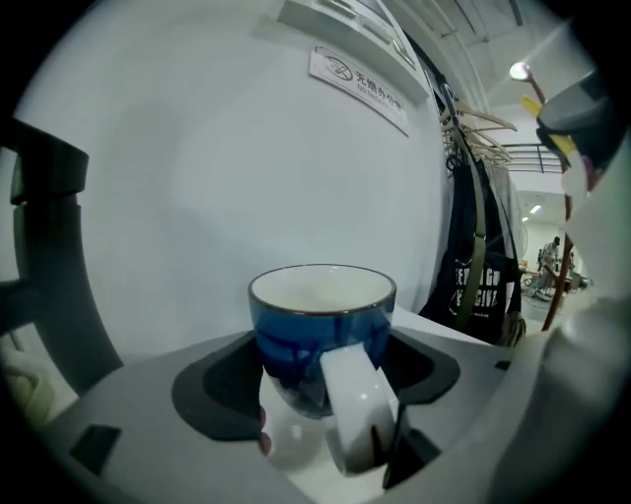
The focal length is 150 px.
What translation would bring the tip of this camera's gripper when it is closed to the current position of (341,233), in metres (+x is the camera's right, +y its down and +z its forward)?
(0.023, -0.079, 0.085)

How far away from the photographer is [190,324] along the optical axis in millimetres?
115

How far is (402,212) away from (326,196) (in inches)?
6.83

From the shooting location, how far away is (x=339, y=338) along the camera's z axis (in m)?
0.07

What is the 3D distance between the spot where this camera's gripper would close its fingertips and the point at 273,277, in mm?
55

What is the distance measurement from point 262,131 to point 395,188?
23.4cm

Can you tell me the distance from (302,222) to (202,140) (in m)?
0.14

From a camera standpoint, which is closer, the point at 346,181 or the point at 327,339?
the point at 327,339

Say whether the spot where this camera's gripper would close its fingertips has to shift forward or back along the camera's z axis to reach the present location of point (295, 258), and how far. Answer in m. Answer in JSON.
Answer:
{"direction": "forward", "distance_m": 0.057}

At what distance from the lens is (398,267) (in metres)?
0.27

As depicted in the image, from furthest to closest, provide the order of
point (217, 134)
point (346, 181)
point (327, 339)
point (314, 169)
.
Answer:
point (346, 181)
point (314, 169)
point (217, 134)
point (327, 339)

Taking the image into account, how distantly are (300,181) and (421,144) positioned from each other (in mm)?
370

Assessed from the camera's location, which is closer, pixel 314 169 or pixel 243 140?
pixel 243 140

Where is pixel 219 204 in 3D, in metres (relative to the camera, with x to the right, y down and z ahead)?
(-0.093, -0.046, 0.121)

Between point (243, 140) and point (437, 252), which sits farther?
point (437, 252)

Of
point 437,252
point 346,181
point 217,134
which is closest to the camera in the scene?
point 217,134

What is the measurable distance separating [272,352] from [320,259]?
122 mm

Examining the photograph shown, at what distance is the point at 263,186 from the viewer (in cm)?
14.0

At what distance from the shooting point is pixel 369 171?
0.21 meters

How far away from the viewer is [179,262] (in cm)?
10.8

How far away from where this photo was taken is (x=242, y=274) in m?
0.14

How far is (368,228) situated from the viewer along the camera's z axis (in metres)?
0.22

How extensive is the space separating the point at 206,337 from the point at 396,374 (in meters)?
0.18

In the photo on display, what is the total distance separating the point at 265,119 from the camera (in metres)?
0.13

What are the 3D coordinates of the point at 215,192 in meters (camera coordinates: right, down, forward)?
(-0.096, -0.057, 0.118)

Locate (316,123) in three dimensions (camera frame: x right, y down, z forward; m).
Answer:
(-0.001, -0.169, 0.156)

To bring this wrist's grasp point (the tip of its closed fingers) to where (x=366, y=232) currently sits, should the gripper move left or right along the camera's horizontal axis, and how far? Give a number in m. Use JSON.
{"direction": "right", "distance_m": 0.065}
